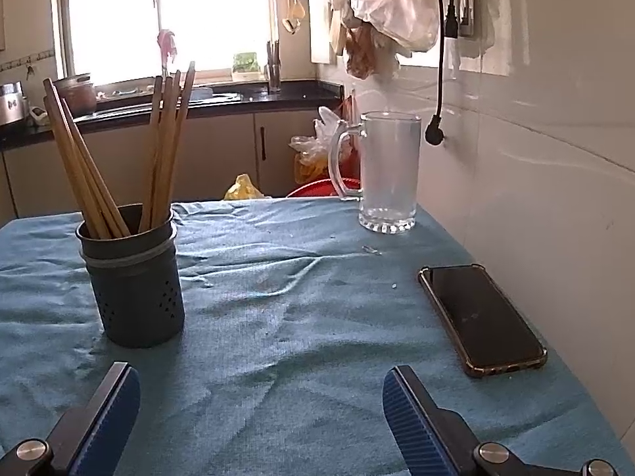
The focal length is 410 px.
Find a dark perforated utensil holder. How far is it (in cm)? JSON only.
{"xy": [134, 274], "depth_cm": 29.6}
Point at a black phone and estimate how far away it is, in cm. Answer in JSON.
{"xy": [492, 336], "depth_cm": 29.9}
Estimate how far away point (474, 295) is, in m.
0.356
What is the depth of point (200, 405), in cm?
27.0
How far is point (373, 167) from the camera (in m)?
0.503
